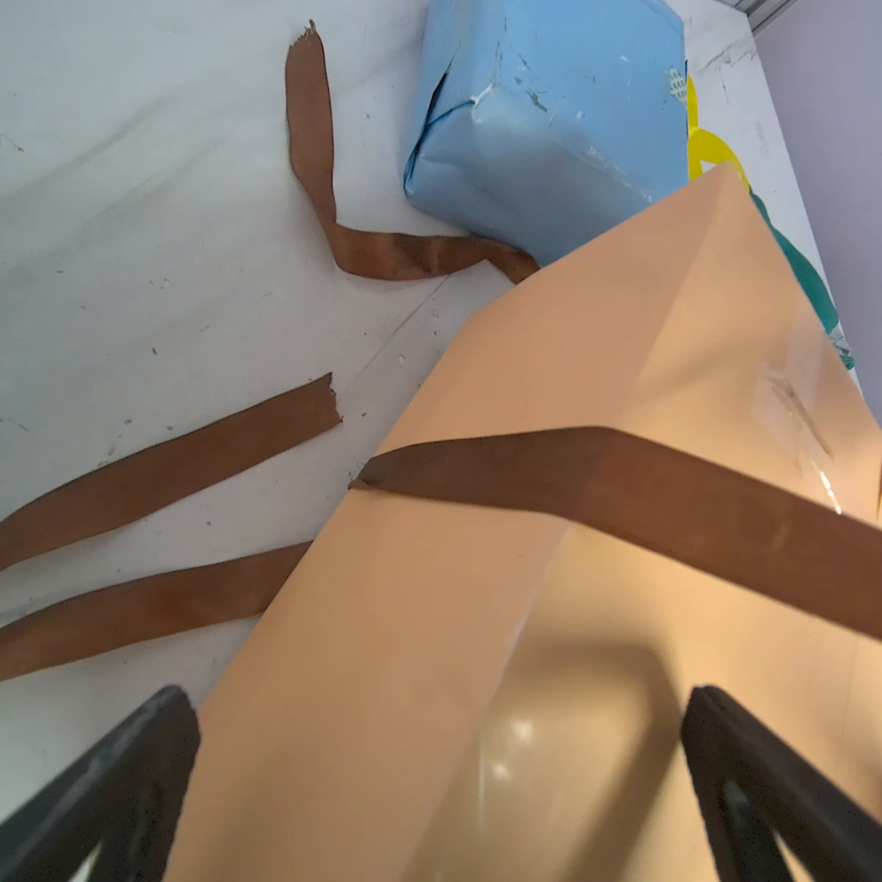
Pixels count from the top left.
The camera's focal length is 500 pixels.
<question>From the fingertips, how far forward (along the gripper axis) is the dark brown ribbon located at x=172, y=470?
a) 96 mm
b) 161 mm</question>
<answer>a)</answer>
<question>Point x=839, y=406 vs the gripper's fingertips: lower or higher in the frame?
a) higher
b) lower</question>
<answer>a)</answer>
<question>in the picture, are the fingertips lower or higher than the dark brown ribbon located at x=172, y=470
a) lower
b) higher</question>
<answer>a)</answer>
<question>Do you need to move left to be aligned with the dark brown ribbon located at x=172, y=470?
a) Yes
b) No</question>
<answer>a)</answer>
